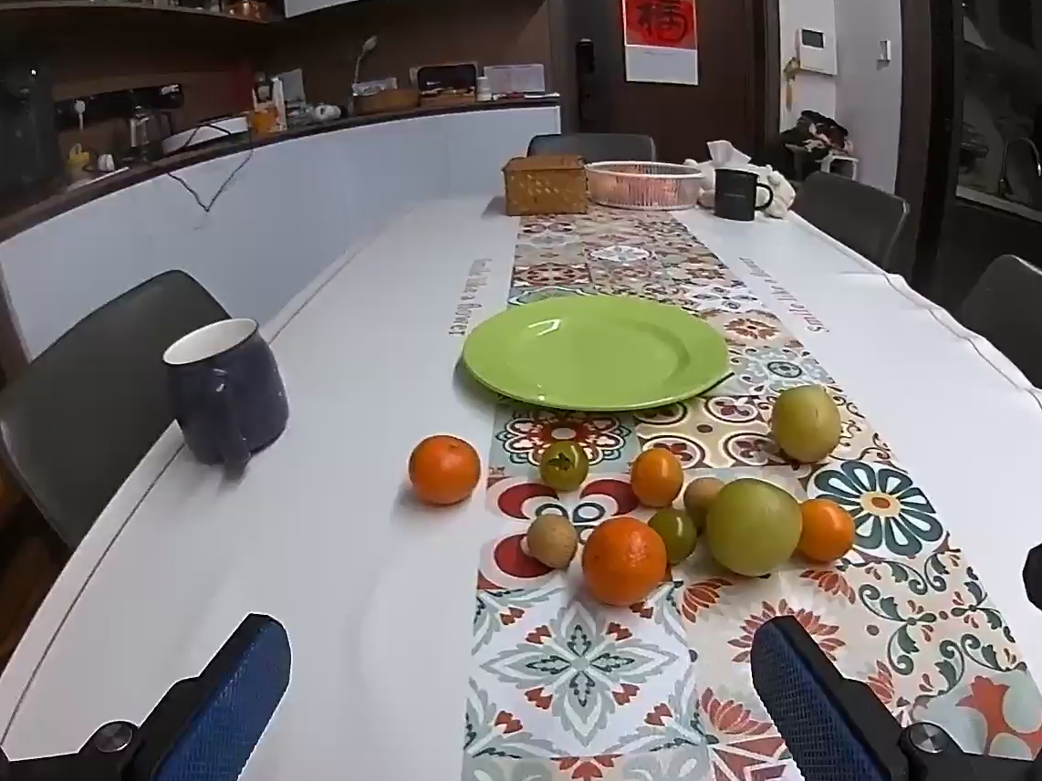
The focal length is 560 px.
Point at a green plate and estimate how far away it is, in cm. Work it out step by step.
Position in the image: (559, 352)
Opposite edges: (463, 353), (726, 353)
Size in pixels = 726 - 463 = 263 px
Physical size ~ 21.6 cm
Depth = focal length * physical size / size in pixels = 560 * 21.6 / 263 = 46.0 cm
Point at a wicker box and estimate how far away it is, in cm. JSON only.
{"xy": [549, 183], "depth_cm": 96.1}
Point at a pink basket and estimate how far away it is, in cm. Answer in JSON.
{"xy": [615, 183], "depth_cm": 100.8}
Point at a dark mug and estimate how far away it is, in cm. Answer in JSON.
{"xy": [224, 386], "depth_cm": 33.2}
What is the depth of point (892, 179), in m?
1.548
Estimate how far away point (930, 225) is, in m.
1.544
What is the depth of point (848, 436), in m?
0.361
